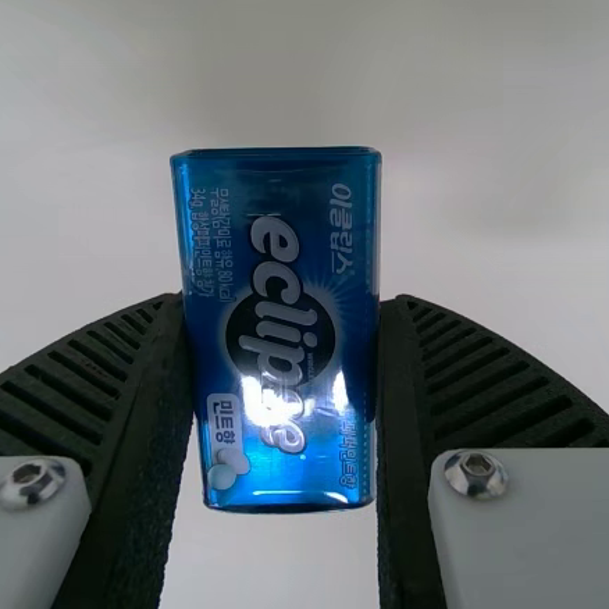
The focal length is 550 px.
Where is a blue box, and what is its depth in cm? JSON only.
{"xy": [277, 223], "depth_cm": 9.9}
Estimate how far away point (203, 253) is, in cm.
10.1
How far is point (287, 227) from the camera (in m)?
0.099
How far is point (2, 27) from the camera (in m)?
0.196
